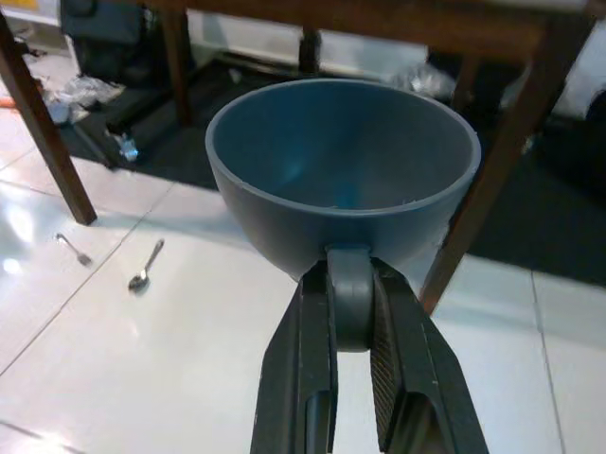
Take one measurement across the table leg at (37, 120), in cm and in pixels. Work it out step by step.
Physical size ≈ 5.5 cm
Edges: (26, 126), (49, 115)
Size in the image = √((49 − 26)² + (126 − 115)²) = 25 px
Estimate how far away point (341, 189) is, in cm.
18.5
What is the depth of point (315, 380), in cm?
6.5
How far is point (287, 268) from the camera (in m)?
0.125
